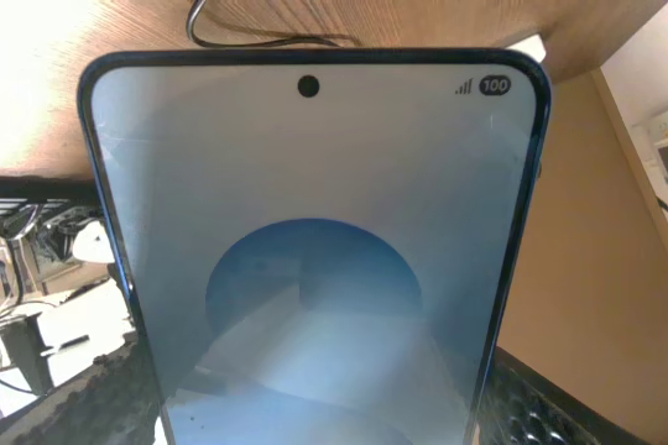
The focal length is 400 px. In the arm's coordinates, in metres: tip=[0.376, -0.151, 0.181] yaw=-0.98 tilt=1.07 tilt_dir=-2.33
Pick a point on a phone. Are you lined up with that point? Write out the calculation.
Phone: at (317, 173)
Spot straight below the gripper: (320, 365)
Error right in the image: about 0.015 m
Error up in the image: about 0.031 m
Image right, in the arm's axes = (cos(yaw), sin(yaw)) = (cos(-0.98), sin(-0.98)) = (0.557, -0.830)
Image up, in the arm's axes = (-sin(yaw), cos(yaw)) = (0.830, 0.557)
Move = error right * image right + error up * image up = 0.015 * (0.557, -0.830) + 0.031 * (0.830, 0.557) = (0.034, 0.005) m
New position = tip + move = (0.376, -0.151) + (0.034, 0.005) = (0.410, -0.146) m
Distance to move = sqrt(0.034^2 + 0.005^2) = 0.034 m
Lined up (within 0.02 m)? 0.034 >= 0.02, so no
